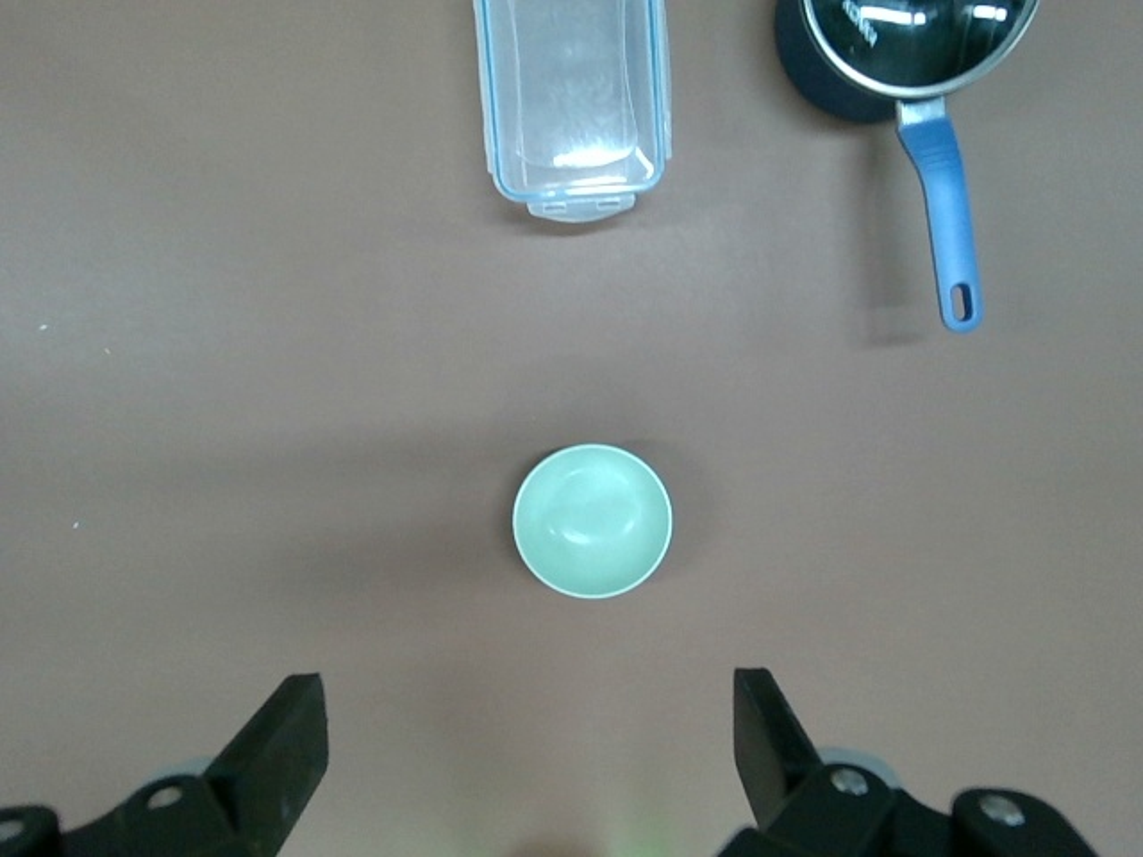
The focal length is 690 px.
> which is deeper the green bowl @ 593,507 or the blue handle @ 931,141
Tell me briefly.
The green bowl sits farther back.
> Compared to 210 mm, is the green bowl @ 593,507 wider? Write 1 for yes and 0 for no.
0
